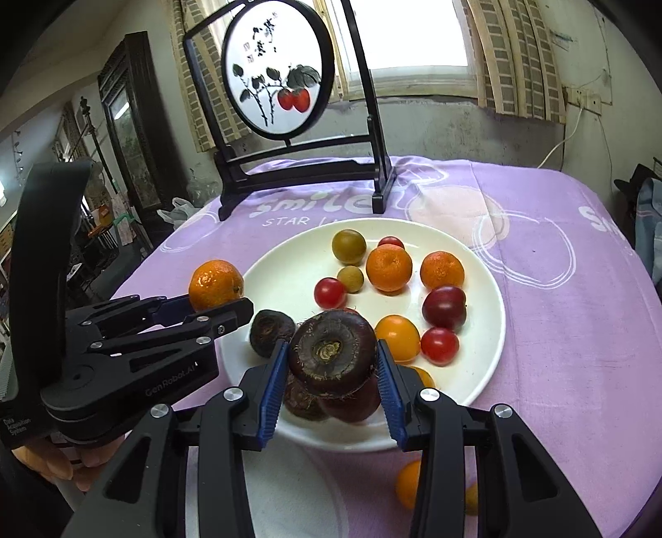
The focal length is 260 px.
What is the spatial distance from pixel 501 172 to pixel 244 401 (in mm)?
523

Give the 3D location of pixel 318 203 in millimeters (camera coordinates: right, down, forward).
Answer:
(-24, -137, 430)

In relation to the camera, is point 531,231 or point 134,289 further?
point 134,289

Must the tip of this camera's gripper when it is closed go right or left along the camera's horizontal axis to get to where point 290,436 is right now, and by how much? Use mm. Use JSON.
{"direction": "left", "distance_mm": 28}

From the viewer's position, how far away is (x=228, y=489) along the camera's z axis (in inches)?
1.54

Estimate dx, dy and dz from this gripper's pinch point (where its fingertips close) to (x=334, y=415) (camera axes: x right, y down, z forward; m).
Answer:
(0.000, 0.046, 0.013)

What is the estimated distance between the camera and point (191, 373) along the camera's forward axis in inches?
3.41

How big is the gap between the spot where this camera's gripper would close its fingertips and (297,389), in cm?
5.8

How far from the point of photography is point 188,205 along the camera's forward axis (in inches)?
42.34

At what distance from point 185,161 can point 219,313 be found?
167.1cm

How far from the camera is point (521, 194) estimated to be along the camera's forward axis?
0.31 metres

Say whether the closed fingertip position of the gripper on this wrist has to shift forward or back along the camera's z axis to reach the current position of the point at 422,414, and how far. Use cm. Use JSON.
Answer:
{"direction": "back", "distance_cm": 5.9}

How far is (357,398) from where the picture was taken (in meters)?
0.14

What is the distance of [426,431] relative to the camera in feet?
0.20

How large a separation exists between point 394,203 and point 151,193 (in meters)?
1.64

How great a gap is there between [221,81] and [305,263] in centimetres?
111.8

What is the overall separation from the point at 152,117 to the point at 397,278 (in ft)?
5.46

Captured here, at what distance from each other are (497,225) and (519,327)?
0.16 metres

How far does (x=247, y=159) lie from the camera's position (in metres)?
0.47

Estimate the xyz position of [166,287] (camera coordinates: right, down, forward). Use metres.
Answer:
(-0.273, 0.008, 0.357)

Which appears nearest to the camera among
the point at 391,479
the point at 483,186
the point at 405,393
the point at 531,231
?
the point at 405,393

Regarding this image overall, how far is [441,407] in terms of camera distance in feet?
0.22

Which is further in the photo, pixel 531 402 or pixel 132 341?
pixel 531 402

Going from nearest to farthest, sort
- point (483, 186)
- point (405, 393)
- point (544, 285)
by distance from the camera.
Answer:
point (405, 393), point (544, 285), point (483, 186)

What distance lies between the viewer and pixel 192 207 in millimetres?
1122

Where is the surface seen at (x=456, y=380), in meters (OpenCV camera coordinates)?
(0.092, 0.073, 0.164)
